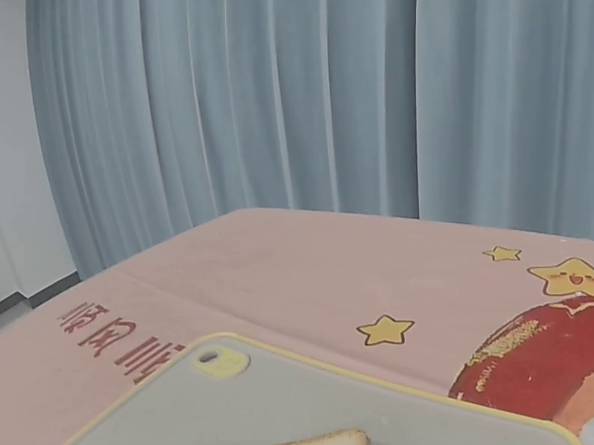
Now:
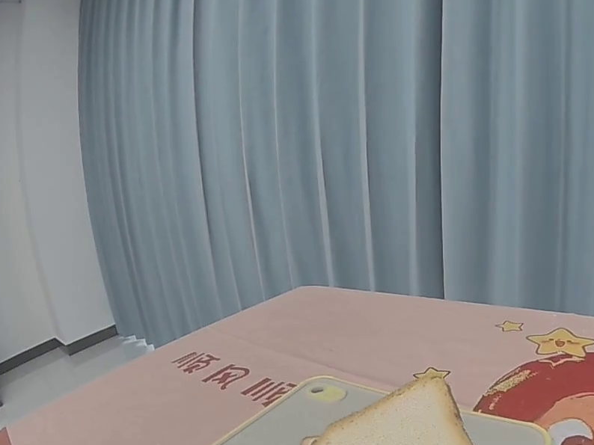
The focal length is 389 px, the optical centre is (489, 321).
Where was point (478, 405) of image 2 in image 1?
[457, 384]
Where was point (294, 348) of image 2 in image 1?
[201, 290]
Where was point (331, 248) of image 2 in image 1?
[290, 169]
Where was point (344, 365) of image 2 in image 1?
[259, 313]
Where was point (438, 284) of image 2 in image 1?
[411, 203]
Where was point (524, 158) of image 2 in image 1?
[518, 57]
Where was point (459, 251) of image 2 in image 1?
[437, 168]
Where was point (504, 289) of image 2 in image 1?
[490, 210]
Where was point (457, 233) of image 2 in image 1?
[434, 147]
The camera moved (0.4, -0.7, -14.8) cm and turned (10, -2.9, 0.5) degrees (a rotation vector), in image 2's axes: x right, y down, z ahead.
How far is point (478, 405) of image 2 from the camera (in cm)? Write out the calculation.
In image 1: (457, 384)
Lens distortion: small
Corrected for the turn = (457, 384) rotated by (-10, 2.9, -0.5) degrees = (477, 456)
Parallax in y = 456 - 405 = 51 px
Pixels from centre = 456 - 321 = 135 px
Depth = (focal length * move down - pixels from centre * move ahead) / parallax = (389 * (-0.7) - 135 * (-14.8)) / 51 = (-272.3 - (-1998)) / 51 = 1725.7 / 51 = 33.8 cm
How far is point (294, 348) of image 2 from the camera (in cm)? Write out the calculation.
In image 1: (201, 290)
Lens distortion: too large to triangulate
Depth: about 46.2 cm
